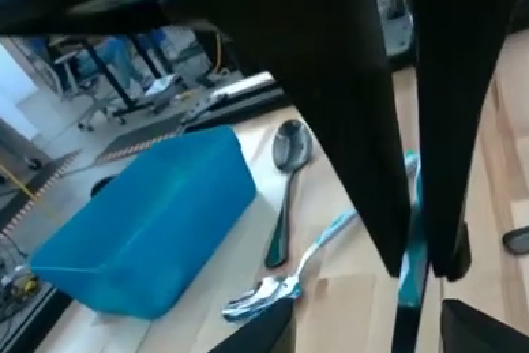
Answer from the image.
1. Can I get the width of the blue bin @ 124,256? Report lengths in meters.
I'd say 0.190 m.
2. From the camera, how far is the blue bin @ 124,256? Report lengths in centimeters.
Roughly 31.4 cm.
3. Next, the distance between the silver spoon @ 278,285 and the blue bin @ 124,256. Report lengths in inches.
Roughly 4.5 in.
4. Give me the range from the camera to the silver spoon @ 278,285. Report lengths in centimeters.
30.1 cm, roughly.
